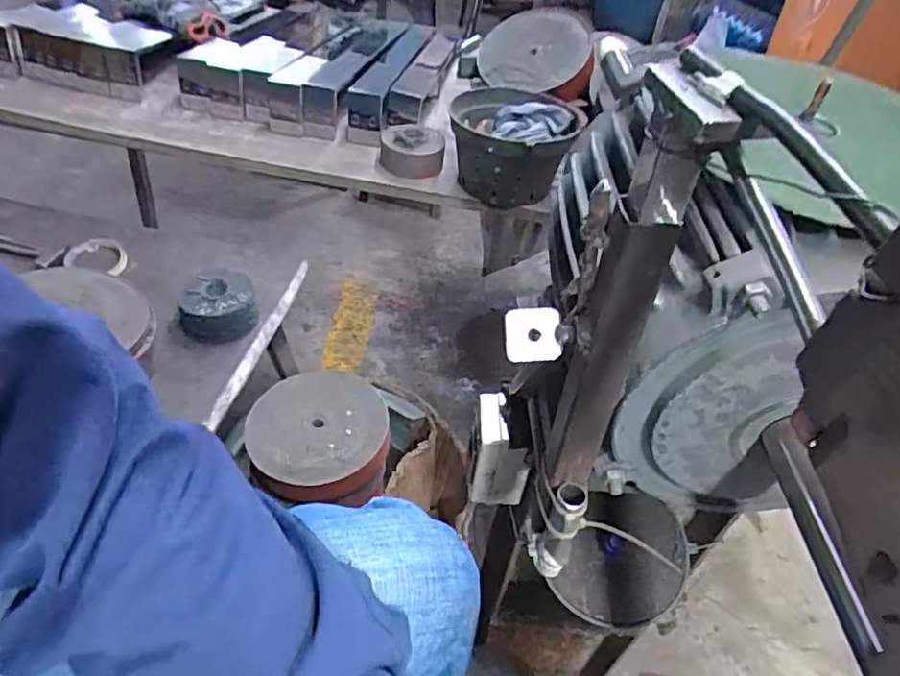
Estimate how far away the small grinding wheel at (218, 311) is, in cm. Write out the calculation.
Endpoints: (177, 306), (257, 306)
Actual size ≈ 10.5 cm
Apparent size = 257 − 177 = 80 px
Focal length ≈ 620 px
Distance from the camera = focal length × actual size ÷ apparent size = 620 × 10.5 ÷ 80 = 81.4 cm
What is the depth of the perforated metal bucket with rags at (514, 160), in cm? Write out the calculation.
Endpoints: (450, 121), (587, 121)
Actual size ≈ 19.4 cm
Apparent size = 587 − 450 = 137 px
Distance from the camera = focal length × actual size ÷ apparent size = 620 × 19.4 ÷ 137 = 87.8 cm
